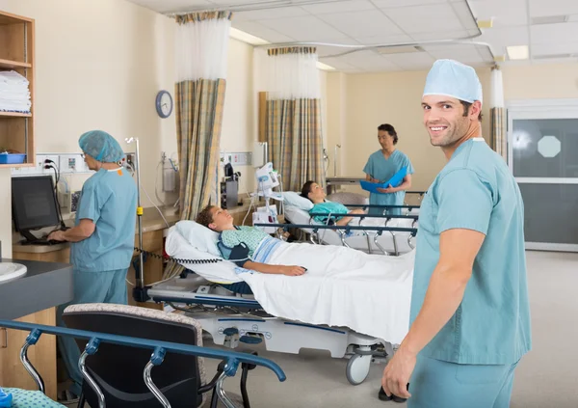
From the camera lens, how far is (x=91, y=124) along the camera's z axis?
14.9ft

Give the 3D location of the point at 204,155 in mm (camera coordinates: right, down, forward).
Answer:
(-686, -392, 5078)

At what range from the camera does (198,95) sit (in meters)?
5.08

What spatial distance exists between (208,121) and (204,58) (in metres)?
0.50

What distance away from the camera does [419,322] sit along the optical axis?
4.94 feet

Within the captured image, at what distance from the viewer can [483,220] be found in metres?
1.54

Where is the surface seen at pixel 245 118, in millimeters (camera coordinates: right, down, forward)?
(-483, -945, 6883)

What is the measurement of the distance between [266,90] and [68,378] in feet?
13.5

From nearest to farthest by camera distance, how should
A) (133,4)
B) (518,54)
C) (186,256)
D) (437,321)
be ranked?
(437,321), (186,256), (133,4), (518,54)

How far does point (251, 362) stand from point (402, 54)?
664cm

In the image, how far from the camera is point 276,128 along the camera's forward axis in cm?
693

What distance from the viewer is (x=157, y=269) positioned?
4.83 m

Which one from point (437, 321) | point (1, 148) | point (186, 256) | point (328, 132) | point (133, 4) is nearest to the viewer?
point (437, 321)

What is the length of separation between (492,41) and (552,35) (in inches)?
24.1

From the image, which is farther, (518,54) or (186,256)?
(518,54)

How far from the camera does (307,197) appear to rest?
655 cm

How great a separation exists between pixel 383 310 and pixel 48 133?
2.47 meters

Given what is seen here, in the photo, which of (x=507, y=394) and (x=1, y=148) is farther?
(x=1, y=148)

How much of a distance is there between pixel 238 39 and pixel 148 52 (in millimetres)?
1661

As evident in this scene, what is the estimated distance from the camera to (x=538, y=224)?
29.8 ft

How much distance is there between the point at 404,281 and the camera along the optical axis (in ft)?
11.6

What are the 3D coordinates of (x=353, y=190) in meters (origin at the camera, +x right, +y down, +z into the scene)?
(0.99, -0.21, 9.64)

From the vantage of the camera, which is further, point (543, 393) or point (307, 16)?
point (307, 16)
